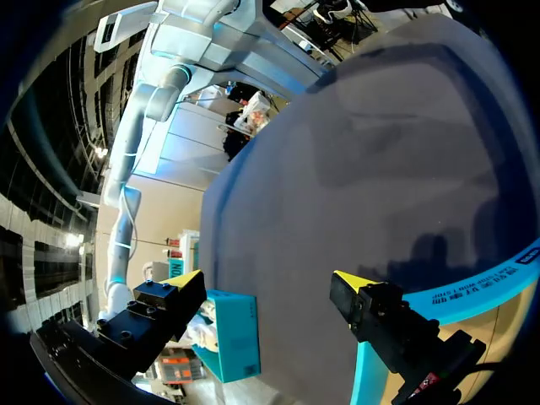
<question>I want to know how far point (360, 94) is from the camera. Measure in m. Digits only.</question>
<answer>0.339</answer>
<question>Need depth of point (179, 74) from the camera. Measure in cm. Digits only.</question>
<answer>51.3</answer>
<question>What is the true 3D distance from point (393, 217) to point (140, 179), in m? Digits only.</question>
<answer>2.482</answer>
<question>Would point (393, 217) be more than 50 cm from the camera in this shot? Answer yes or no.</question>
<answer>no</answer>
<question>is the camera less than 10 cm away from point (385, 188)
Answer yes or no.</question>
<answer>no</answer>
